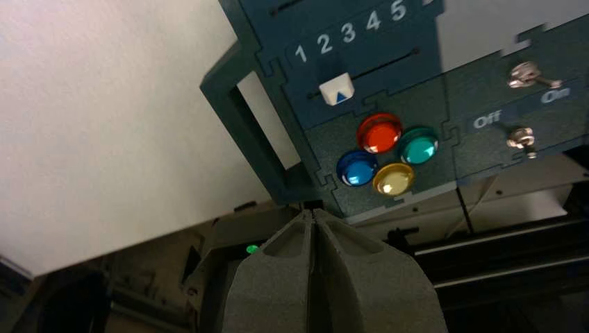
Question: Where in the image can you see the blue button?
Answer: (357,168)

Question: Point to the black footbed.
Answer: No black footbed visible.

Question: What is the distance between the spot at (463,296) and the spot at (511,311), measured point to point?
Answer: 2.2 in.

